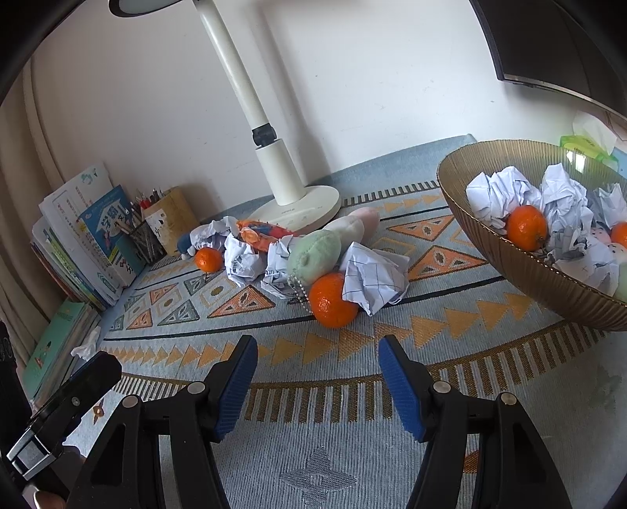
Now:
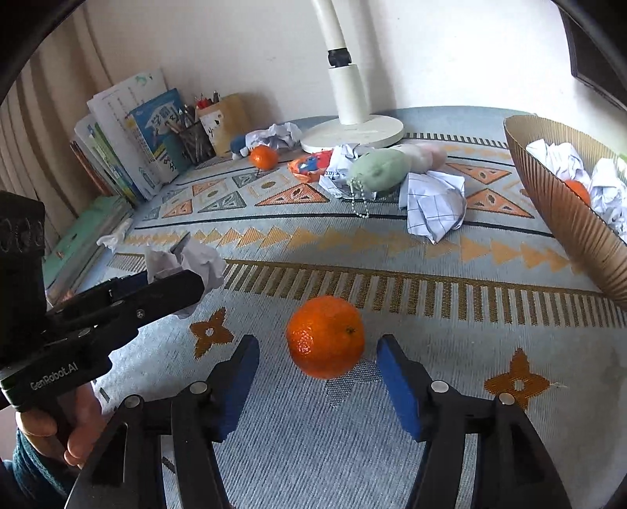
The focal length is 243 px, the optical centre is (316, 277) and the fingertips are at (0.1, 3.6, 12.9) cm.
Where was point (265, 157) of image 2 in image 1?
[209, 260]
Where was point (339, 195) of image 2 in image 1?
[283, 297]
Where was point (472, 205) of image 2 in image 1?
[419, 274]
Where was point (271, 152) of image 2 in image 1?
[215, 252]
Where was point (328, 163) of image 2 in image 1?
[266, 262]
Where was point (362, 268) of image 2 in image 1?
[316, 380]
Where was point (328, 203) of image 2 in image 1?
[274, 308]
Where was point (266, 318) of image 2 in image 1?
[236, 441]
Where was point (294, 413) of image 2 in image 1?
out of view
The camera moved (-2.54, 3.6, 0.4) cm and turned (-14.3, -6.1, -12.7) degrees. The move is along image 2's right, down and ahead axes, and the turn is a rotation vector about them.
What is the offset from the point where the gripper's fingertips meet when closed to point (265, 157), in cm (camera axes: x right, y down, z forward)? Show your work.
Same point in image 1: (209, 260)
Lens distortion: too large to triangulate
Depth ≈ 28.7 cm
Right of the camera ≈ -6.7 cm
Down from the camera ≈ -15.9 cm
From the fingertips = (right, down, depth) - fingertips = (-6.7, -15.9, 28.7) - (0.1, 3.6, 12.9) = (-6.8, -19.5, 15.8) cm
Would closing now pinch that exact spot? no
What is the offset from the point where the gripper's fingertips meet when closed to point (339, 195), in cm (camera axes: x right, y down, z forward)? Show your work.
Same point in image 1: (283, 297)
Lens distortion: too large to triangulate
Depth ≈ 20.8 cm
Right of the camera ≈ 2.1 cm
Down from the camera ≈ -7.4 cm
From the fingertips = (right, down, depth) - fingertips = (2.1, -7.4, 20.8) - (0.1, 3.6, 12.9) = (2.0, -11.0, 7.9) cm
Would closing now pinch that exact spot? no
